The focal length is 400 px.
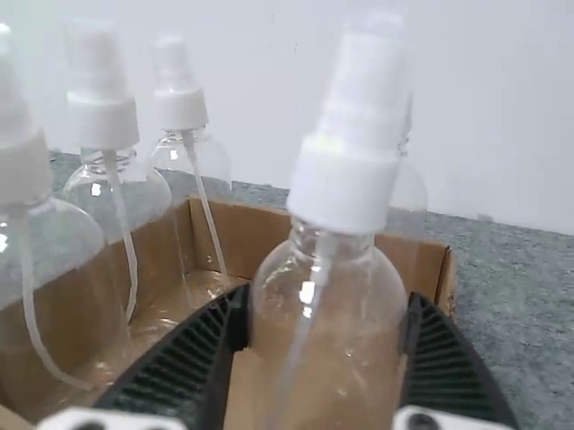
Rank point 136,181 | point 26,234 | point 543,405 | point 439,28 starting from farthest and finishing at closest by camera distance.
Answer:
point 439,28, point 543,405, point 136,181, point 26,234

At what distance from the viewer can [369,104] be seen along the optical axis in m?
0.080

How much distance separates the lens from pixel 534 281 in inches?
10.05

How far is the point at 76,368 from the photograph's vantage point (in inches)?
6.81

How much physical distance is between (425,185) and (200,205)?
0.650ft

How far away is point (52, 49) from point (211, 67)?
18.7cm

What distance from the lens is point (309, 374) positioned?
3.95 inches

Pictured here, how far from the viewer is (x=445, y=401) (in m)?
0.079

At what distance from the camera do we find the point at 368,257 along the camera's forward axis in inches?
3.60

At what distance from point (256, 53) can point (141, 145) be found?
16.6cm

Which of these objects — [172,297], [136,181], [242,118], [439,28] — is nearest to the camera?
[136,181]

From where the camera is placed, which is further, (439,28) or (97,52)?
(439,28)

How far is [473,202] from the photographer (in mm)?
328

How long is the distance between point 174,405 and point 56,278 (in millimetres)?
77

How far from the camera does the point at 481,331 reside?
0.714 ft

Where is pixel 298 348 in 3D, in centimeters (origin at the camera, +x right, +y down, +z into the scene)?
(0.1, 3.2, 9.8)

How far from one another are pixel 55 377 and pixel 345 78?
166mm

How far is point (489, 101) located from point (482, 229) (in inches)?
3.79

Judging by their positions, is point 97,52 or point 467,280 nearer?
point 97,52

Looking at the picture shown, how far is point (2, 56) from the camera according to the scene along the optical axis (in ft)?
0.308

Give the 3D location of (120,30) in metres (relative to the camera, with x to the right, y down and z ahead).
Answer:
(-0.164, -0.173, 0.378)

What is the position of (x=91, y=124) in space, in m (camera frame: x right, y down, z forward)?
(-0.069, -0.031, 0.137)

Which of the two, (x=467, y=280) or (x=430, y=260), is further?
(x=467, y=280)
